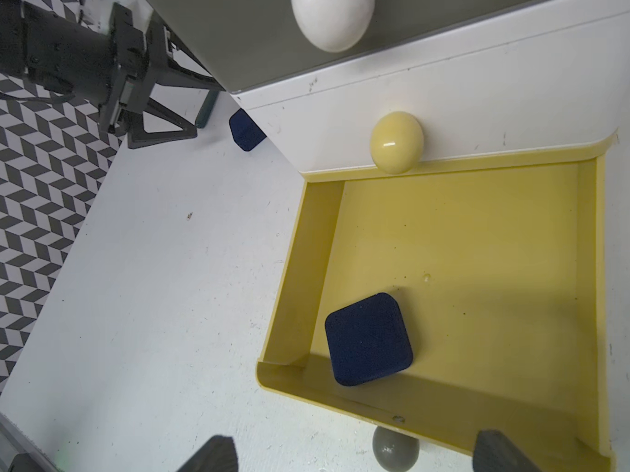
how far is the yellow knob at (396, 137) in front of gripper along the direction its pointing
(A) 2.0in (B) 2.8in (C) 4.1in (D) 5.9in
C

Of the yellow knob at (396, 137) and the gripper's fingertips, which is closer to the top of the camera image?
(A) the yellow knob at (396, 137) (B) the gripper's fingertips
A

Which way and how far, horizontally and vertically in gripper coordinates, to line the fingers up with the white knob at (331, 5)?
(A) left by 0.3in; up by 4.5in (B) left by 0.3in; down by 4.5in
A

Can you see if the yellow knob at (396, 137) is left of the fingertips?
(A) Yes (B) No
B

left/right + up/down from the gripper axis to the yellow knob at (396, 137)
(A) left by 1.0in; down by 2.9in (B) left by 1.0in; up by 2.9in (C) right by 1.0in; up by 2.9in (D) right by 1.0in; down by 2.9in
C

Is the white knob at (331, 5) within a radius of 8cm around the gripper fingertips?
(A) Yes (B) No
B

